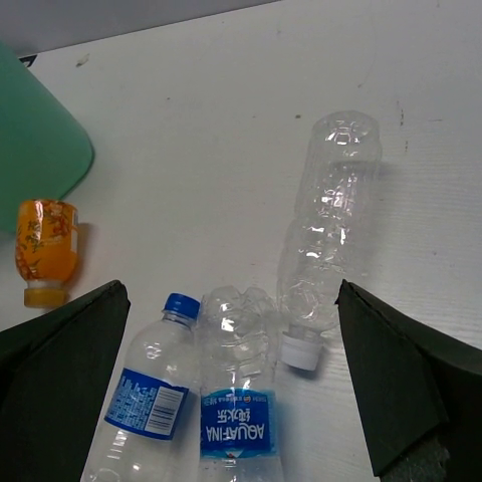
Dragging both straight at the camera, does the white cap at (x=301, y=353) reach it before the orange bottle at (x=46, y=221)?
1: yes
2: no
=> 1
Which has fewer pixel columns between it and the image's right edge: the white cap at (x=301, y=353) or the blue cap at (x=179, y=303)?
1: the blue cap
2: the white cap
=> 2
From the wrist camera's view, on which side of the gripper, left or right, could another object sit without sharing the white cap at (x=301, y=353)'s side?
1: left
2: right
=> 1
